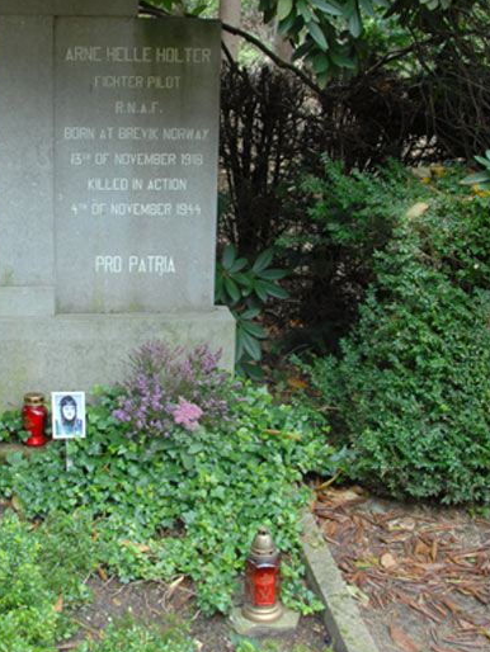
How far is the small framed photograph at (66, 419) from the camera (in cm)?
442.2
